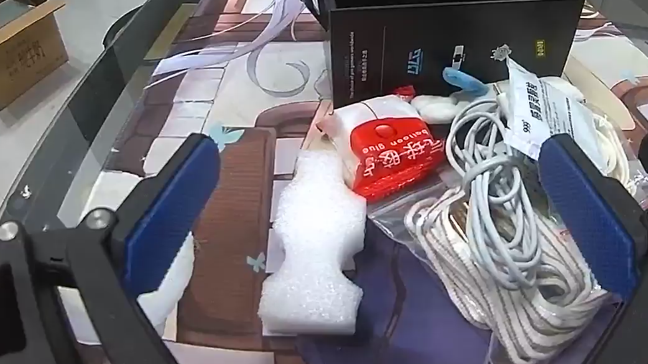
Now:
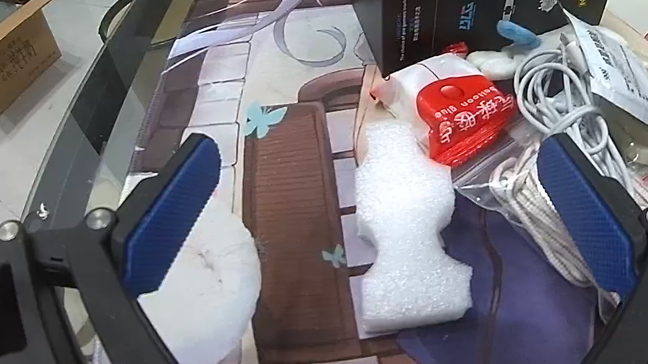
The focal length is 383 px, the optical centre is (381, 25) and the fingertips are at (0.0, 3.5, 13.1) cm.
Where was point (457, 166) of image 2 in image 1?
[377, 199]
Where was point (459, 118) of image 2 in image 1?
[384, 156]
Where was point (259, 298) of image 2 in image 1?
[187, 286]
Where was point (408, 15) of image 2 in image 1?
[355, 57]
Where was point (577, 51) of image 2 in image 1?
[506, 103]
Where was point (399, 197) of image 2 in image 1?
[313, 218]
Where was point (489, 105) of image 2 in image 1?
[416, 147]
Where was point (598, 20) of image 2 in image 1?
[558, 70]
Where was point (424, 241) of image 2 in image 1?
[325, 259]
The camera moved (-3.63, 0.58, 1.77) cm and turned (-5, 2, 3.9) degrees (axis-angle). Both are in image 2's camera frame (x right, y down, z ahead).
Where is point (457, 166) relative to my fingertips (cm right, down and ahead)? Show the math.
Match in image 1: (377, 199)
Lens distortion: large, but it mostly cancels out here
Without the rotation = (377, 199) rotated by (5, -2, -3.9) degrees = (374, 161)
Disparity in x = 374 - 457 = -83 px
Pixels from centre = 374 - 381 = -7 px
Depth = (focal length * move right - pixels from centre * move ahead) / disparity = (383 * (-3.63) - (-7) * 1.77) / (-83) = (-1390.29 - (-12.39)) / (-83) = -1377.9 / (-83) = 16.6 cm
Right of the camera ~ 3.5 cm
Down from the camera ~ 6.5 cm
Offset = (right, down, depth) - fingertips = (3.5, 6.5, 16.6) - (0.0, 3.5, 13.1) = (3.5, 3.0, 3.5) cm
Between the fingers? no
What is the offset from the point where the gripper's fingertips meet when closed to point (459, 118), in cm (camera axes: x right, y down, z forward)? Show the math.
Match in image 1: (384, 156)
Lens distortion: small
Without the rotation = (384, 156) rotated by (5, -2, -3.9) degrees = (378, 120)
Disparity in x = 378 - 459 = -81 px
Pixels from centre = 378 - 381 = -3 px
Depth = (focal length * move right - pixels from centre * move ahead) / disparity = (383 * (-3.63) - (-3) * 1.77) / (-81) = (-1390.29 - (-5.31)) / (-81) = -1384.98 / (-81) = 17.1 cm
Right of the camera ~ 3.6 cm
Down from the camera ~ 4.3 cm
Offset = (right, down, depth) - fingertips = (3.6, 4.3, 17.1) - (0.0, 3.5, 13.1) = (3.6, 0.8, 4.0) cm
Between the fingers? no
